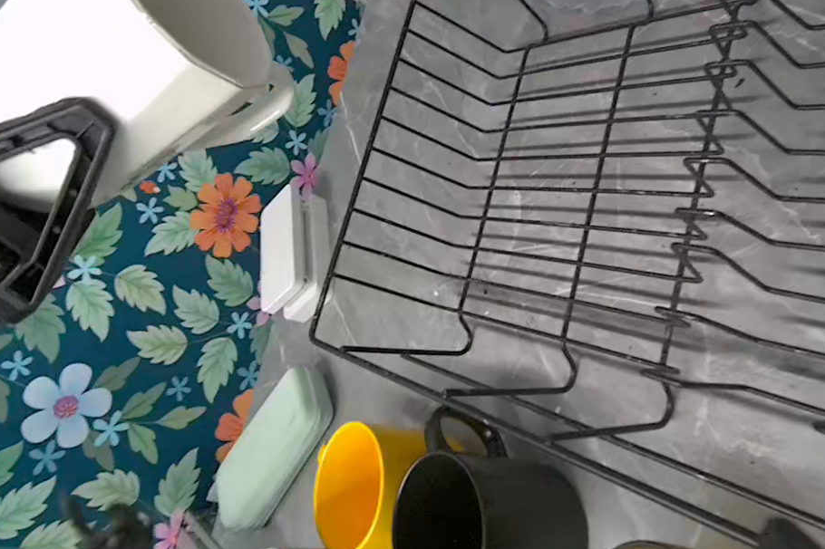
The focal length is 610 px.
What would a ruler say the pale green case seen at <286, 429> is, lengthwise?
0.174 m

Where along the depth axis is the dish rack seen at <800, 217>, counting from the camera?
0.352 m

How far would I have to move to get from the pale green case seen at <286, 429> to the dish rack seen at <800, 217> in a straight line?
0.480 m

